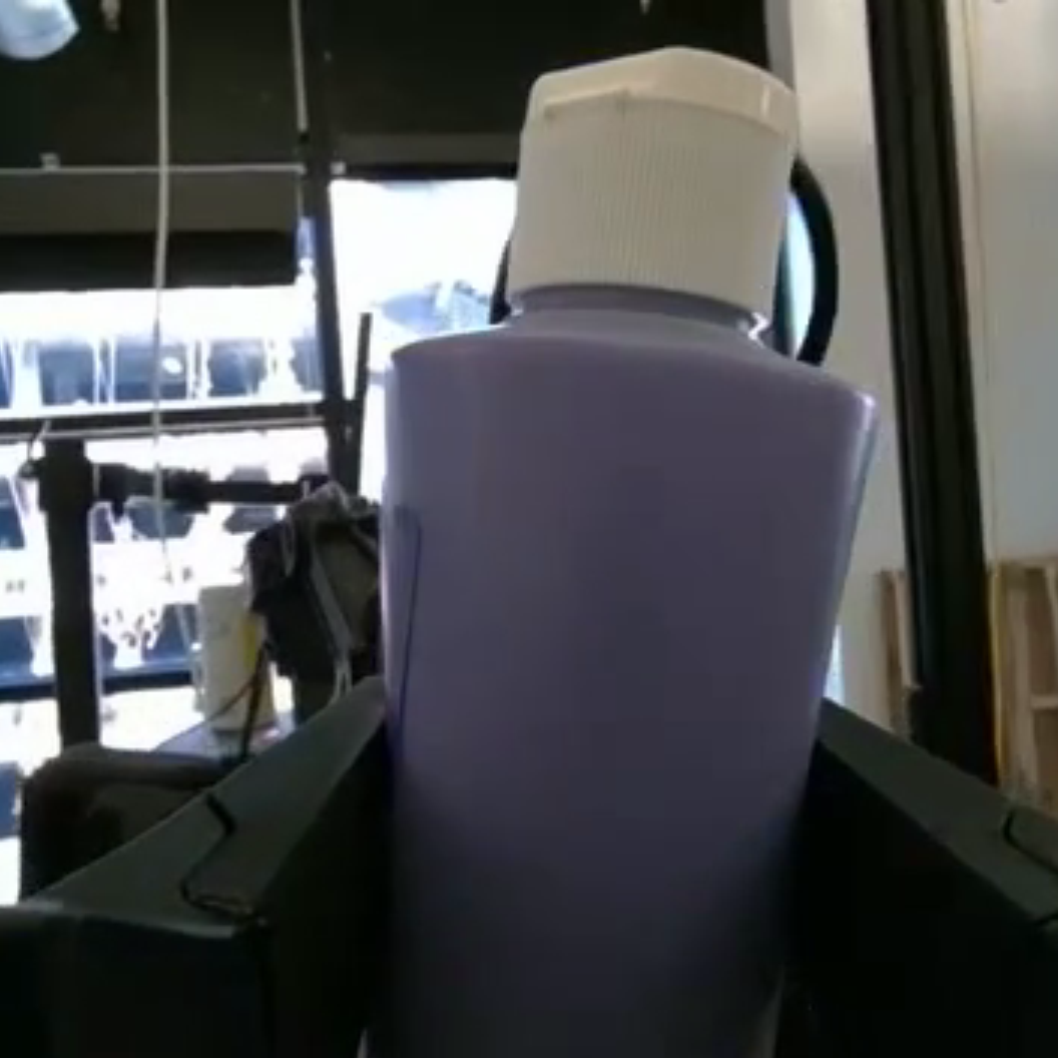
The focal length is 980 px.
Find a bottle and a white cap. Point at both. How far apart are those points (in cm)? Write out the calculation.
Bottle: pixel (629, 461), depth ≈ 7.5 cm
White cap: pixel (662, 130), depth ≈ 7.9 cm
Offset in the image plane ≈ 2.8 cm
Depth offset = 7.9 - 7.5 = 0.4 cm
Distance = √(offset in the image plane² + depth offset²) = √(2.8² + 0.4²) = 2.8 cm
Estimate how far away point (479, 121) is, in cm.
312.6
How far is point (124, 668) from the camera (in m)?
3.008
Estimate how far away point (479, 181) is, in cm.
320.5
